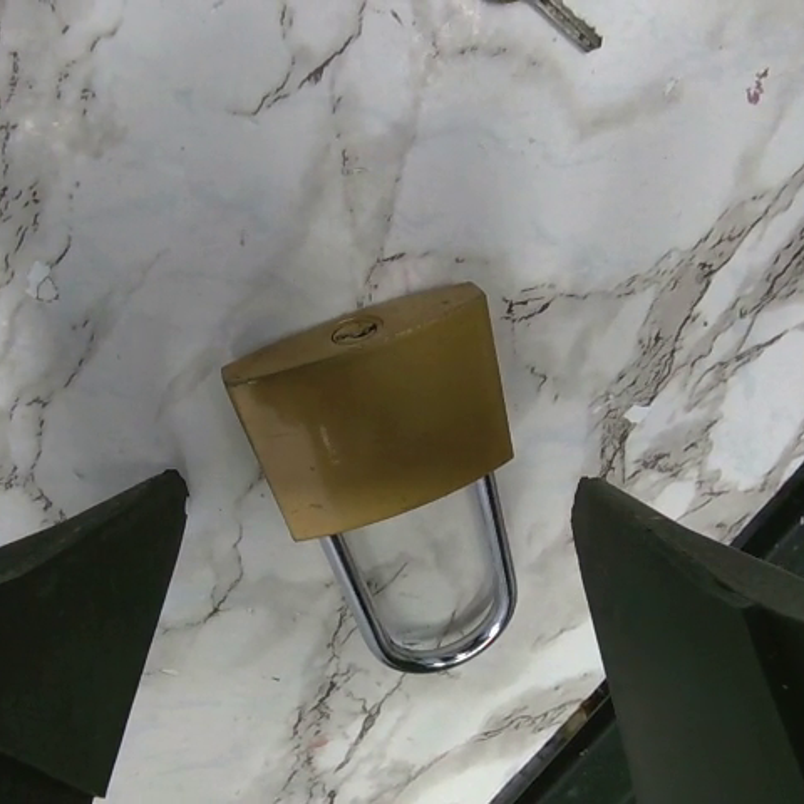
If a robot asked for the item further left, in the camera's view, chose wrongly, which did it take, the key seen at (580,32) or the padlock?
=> the key
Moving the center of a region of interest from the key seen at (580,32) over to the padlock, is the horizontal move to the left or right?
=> left
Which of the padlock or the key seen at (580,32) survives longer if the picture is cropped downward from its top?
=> the padlock
